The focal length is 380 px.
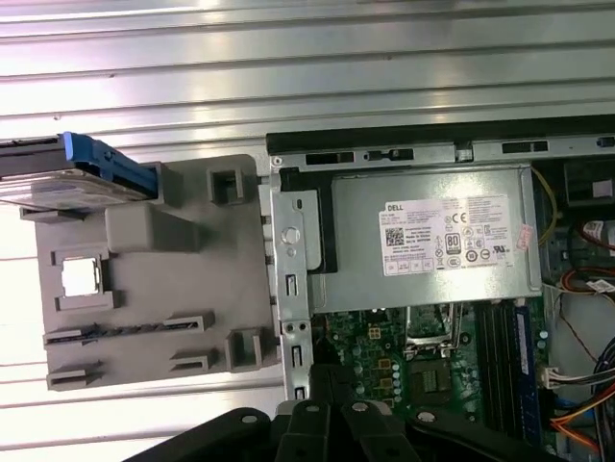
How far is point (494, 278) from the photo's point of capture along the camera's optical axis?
22.1cm

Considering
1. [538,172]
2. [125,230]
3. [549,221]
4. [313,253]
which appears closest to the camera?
[313,253]

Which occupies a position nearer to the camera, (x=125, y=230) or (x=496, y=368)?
(x=125, y=230)

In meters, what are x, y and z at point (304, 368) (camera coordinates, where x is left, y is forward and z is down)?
(0.001, 0.203, 0.070)

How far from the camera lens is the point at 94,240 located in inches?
14.31

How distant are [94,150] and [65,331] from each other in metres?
0.201

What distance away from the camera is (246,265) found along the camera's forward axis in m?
0.369

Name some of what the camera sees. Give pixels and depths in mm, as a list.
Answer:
- chip (80,277): 351 mm
- holder (184,279): 365 mm
- disk (58,184): 243 mm

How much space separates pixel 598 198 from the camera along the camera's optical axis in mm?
231

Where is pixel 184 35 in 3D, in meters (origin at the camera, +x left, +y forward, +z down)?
(0.124, 0.384, -0.205)

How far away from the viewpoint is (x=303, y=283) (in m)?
0.206

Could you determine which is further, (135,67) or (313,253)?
(135,67)

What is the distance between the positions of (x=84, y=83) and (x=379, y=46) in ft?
0.990

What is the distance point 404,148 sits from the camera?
0.213 meters

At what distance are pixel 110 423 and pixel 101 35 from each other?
0.386 meters

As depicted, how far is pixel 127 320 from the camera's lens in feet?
1.190

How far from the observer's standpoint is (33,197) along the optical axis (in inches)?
10.72

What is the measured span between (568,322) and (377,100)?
296mm
